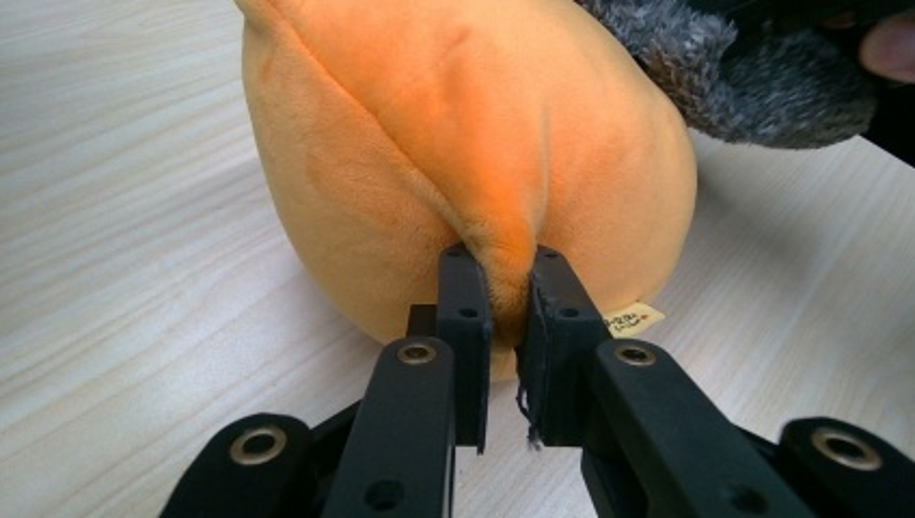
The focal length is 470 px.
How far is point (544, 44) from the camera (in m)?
0.117
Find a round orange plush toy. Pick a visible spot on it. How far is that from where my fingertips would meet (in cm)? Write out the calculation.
Where the fingertips would meet: at (497, 290), depth ≈ 11.4 cm
Round orange plush toy: at (465, 152), depth ≈ 8.9 cm
Forward = object depth − fingertip depth = 8.9 − 11.4 = -2.5 cm
Right of the fingertips ≈ -0.8 cm
Down from the fingertips ≈ -2.8 cm
Straight-line distance = √(forward² + right² + down²) = √((-2.5)² + (-0.8)² + (-2.8)²) = 3.8 cm
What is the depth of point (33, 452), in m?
0.130
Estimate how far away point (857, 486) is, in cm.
5.1
